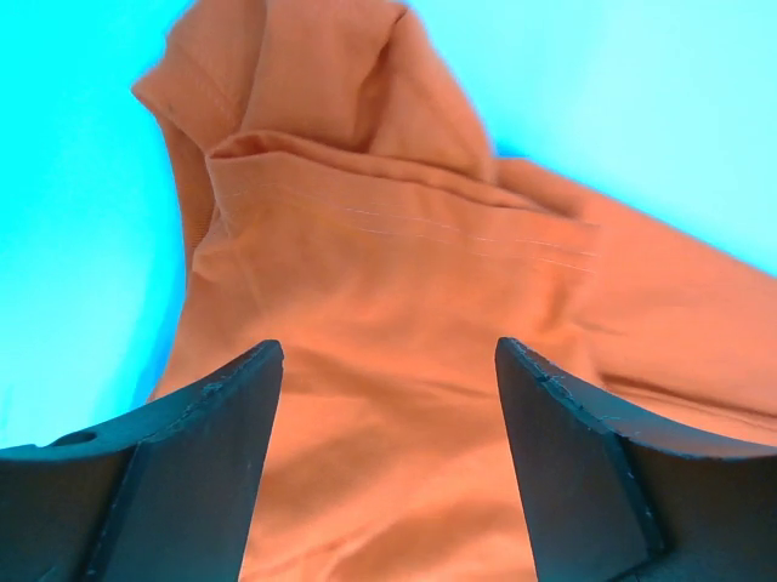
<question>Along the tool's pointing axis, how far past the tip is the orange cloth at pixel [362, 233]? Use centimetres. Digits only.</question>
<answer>4.4</answer>
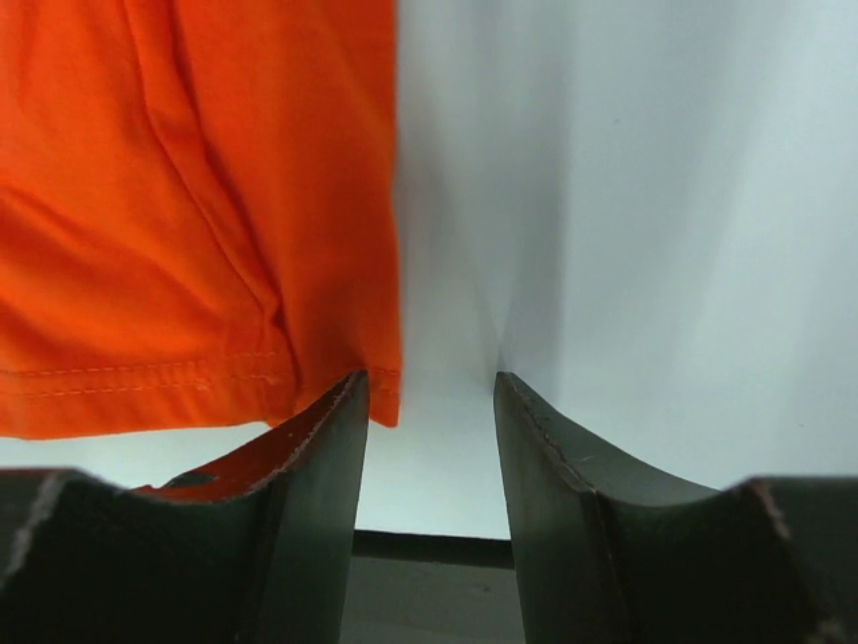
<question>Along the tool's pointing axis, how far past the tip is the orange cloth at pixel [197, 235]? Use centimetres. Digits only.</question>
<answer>2.2</answer>
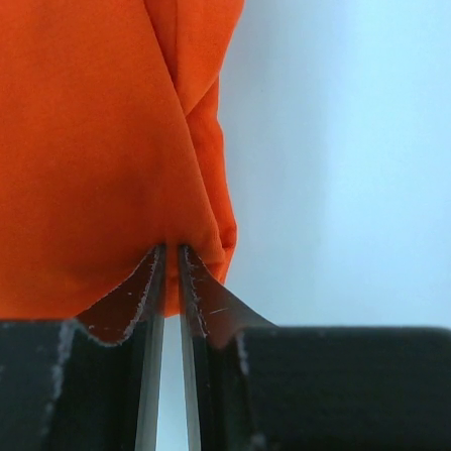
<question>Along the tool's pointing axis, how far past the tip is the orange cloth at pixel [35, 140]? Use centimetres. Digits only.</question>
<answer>2.6</answer>
